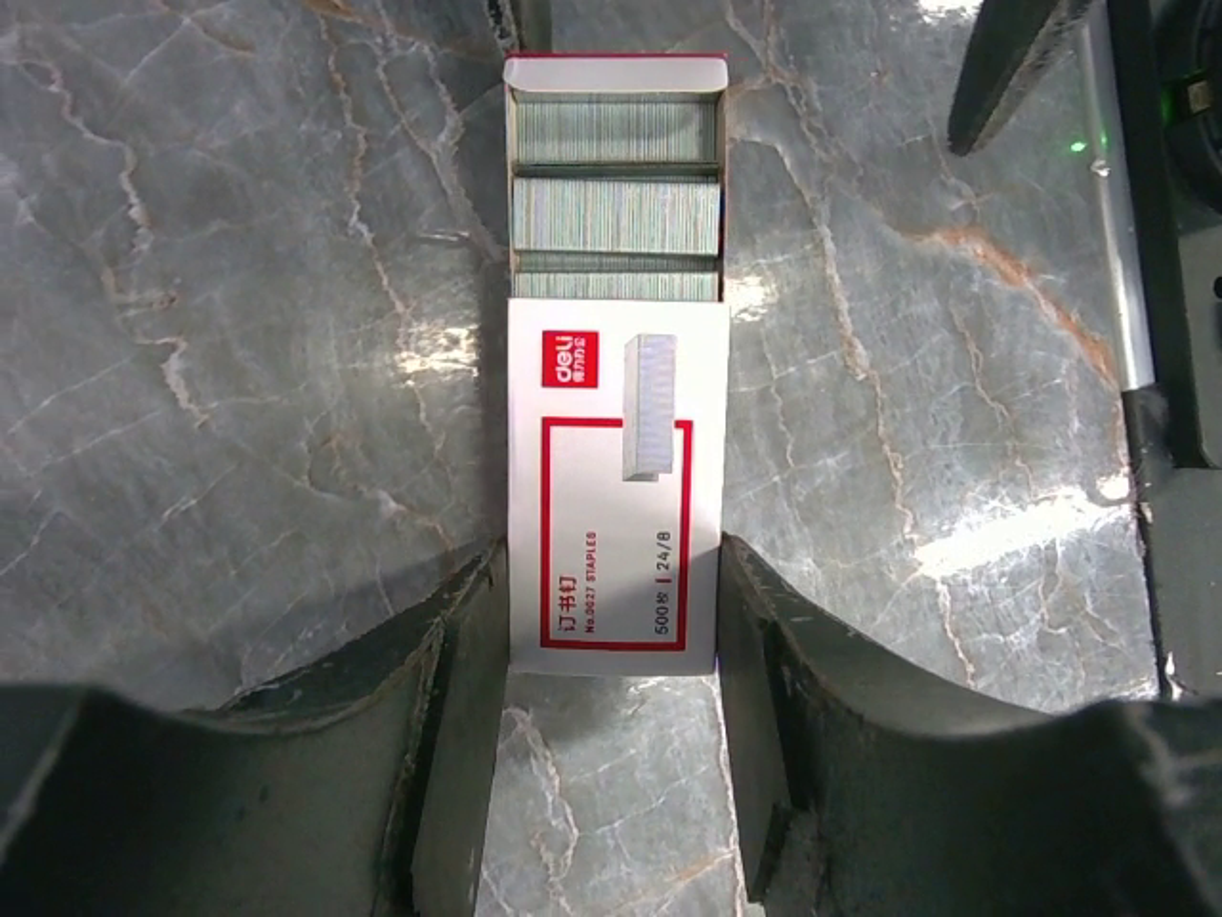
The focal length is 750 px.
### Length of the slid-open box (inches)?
4.3 in.

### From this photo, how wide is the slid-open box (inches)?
1.5 in.

